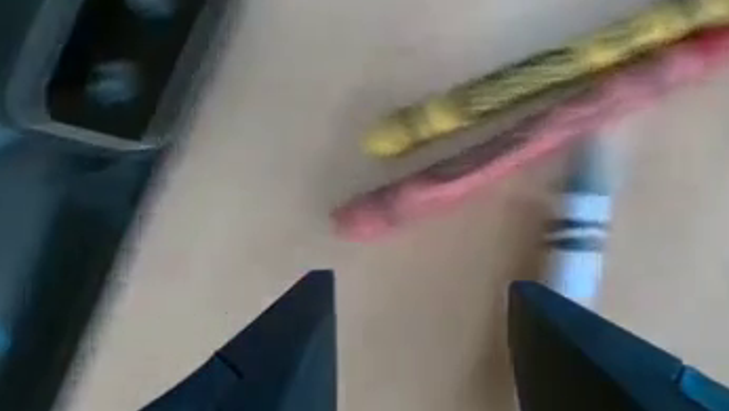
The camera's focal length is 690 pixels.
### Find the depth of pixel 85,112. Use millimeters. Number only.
126

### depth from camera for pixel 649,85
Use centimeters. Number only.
14.2

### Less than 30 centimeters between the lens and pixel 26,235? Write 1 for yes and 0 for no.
1

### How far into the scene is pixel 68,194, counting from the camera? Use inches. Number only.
6.5

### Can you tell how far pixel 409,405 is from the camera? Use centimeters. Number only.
15.3

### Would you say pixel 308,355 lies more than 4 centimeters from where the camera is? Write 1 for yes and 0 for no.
1

